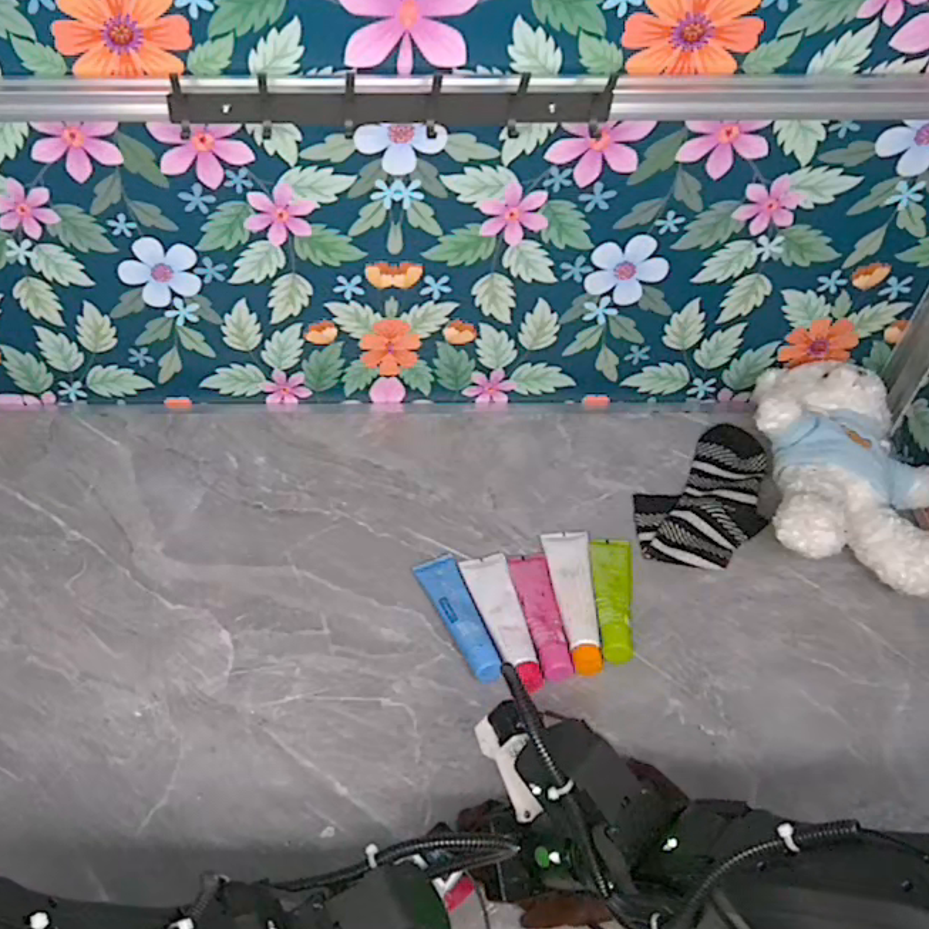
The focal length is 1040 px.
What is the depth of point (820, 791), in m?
0.938
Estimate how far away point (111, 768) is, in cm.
94.7
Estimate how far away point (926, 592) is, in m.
1.010
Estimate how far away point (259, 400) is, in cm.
124.9
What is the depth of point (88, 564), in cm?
108.7
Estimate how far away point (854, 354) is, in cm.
120.0
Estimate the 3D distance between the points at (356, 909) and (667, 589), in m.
0.554
